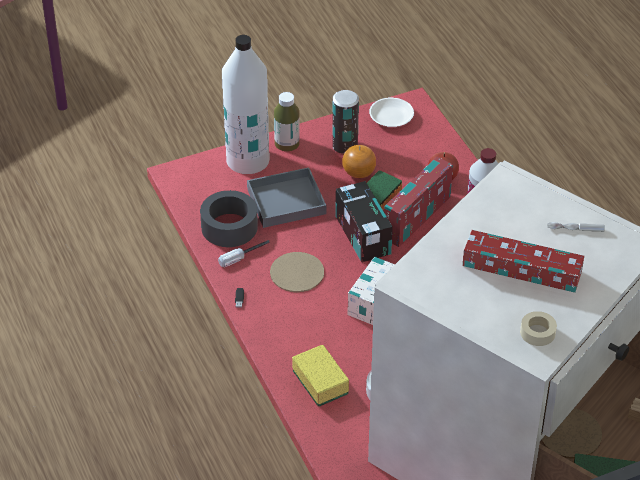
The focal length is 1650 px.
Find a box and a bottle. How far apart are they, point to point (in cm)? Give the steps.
Box: pixel (523, 261), depth ≈ 252.2 cm
Bottle: pixel (286, 123), depth ≈ 334.8 cm
Offset across the image ≈ 46.5 cm
Depth offset = 334.8 − 252.2 = 82.6 cm
Total distance = √(offset across the image² + depth offset²) = √(46.5² + 82.6²) = 94.8 cm
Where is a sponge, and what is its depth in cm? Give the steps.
Location: (320, 375)
Edges: (304, 352), (337, 398)
Size in the image = √((337 − 304)² + (398 − 352)²) = 57 px
True size ≈ 10.5 cm
Depth = focal length × true size ÷ size in the image = 1650 × 10.5 ÷ 57 = 303.9 cm
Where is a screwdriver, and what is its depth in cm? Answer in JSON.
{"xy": [237, 255], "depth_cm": 316.3}
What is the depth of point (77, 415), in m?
3.772
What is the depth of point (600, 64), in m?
4.670
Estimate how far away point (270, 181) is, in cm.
332.2
